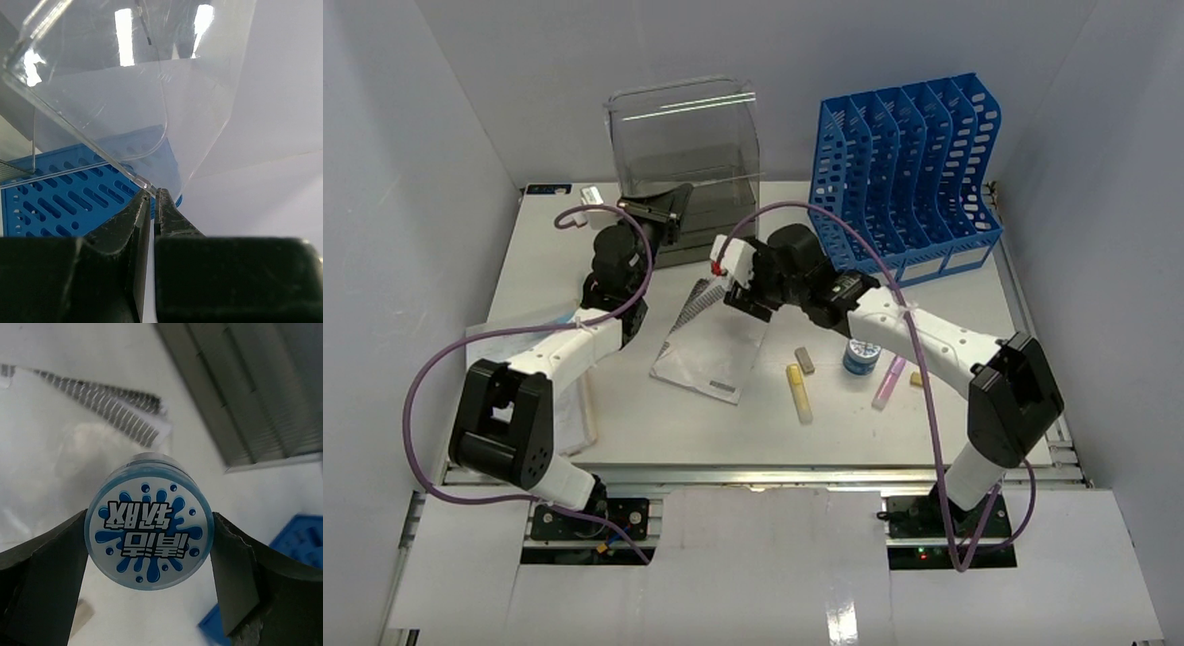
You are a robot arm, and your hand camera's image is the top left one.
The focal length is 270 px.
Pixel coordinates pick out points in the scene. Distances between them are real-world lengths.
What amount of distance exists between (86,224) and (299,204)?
2.182 ft

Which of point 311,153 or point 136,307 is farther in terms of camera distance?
point 311,153

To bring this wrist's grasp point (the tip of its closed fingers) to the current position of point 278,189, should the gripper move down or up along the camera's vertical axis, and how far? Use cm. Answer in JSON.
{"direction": "down", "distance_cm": 7.2}

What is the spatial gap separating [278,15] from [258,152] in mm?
457

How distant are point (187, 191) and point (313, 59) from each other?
0.533 meters

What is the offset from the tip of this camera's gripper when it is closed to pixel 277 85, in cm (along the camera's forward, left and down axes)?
(44.2, -26.6, -18.9)

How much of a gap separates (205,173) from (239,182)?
0.118 m

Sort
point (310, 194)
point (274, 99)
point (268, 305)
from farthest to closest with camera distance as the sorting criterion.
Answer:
point (310, 194)
point (274, 99)
point (268, 305)

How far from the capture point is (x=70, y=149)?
18.70 inches

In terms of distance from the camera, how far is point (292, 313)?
2.8 cm

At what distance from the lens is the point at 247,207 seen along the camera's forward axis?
843 millimetres

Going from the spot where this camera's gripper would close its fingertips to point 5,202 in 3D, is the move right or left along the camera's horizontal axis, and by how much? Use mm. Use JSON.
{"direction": "left", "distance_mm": 272}

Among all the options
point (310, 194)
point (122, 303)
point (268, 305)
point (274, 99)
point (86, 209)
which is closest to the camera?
point (268, 305)

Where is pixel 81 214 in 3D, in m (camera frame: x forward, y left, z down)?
(0.447, 0.135, 0.089)

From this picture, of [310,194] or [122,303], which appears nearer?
[122,303]

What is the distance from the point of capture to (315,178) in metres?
0.831

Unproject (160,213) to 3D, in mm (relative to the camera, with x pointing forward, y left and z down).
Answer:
(102, 0, 20)

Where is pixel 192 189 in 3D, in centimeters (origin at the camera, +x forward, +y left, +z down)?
(90.7, -10.8, 9.6)

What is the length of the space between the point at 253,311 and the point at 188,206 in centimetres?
86.9

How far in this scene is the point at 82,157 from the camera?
46.8cm

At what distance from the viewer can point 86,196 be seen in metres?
0.454

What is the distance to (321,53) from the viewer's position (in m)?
0.529

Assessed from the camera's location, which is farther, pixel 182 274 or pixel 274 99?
pixel 274 99

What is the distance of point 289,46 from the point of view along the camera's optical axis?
19.88 inches

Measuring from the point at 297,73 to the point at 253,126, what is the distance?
7.02 inches

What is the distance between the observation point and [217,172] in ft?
2.994

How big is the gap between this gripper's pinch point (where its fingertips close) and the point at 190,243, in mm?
116
